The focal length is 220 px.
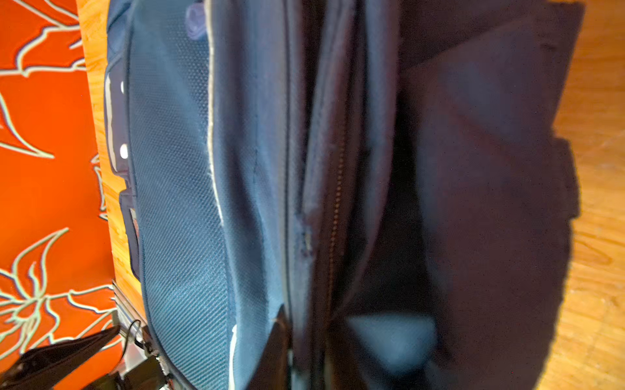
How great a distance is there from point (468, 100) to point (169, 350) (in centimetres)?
21.4

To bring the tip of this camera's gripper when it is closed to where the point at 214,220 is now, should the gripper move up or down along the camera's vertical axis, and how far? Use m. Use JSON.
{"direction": "up", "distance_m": 0.034}

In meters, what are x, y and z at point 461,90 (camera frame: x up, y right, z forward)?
(0.030, 0.051, 0.071)

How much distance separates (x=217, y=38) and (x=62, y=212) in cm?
71.6

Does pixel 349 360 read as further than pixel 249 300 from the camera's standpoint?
No

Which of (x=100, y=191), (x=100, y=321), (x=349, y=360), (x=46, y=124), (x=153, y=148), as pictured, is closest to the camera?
(x=349, y=360)

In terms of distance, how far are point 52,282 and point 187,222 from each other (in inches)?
27.93

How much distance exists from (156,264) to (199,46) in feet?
0.430

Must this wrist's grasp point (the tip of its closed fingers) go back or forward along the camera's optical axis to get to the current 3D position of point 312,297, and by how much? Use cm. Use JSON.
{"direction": "back", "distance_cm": 1.9}

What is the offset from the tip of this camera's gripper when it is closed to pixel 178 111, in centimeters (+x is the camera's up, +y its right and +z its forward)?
(8.9, -6.7, 2.3)

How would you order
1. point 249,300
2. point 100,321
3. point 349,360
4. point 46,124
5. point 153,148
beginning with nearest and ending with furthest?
point 349,360
point 249,300
point 153,148
point 46,124
point 100,321

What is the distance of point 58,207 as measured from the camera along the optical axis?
1.701 ft

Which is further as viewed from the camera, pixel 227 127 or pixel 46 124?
pixel 46 124

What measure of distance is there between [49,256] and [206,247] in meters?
0.692

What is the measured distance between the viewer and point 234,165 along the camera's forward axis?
0.307 ft

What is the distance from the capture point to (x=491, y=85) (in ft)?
0.229

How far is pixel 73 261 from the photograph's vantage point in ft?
1.824

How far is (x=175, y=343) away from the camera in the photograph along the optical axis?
5.80 inches

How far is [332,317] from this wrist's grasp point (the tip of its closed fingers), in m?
0.018

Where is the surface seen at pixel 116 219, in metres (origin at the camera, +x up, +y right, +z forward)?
(-0.071, -0.446, 0.517)

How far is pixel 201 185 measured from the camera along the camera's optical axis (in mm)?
117

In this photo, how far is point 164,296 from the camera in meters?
0.148

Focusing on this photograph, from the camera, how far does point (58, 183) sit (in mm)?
511

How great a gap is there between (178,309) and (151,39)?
0.153 metres

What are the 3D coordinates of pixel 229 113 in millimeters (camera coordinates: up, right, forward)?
(28, -30, 87)

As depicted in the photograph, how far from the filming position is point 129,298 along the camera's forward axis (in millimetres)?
557

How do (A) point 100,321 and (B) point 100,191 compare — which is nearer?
(B) point 100,191
